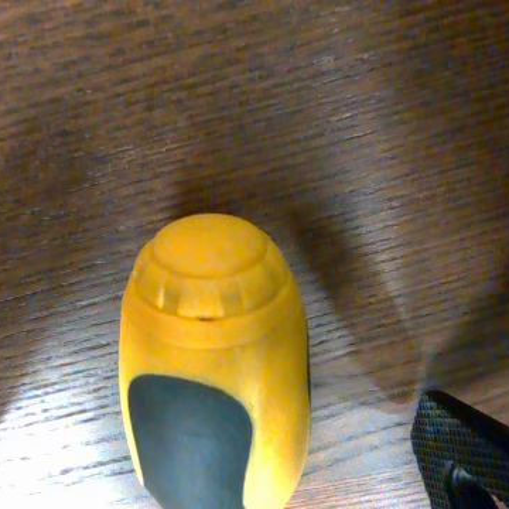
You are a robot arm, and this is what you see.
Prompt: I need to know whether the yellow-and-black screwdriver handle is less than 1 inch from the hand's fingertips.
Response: No

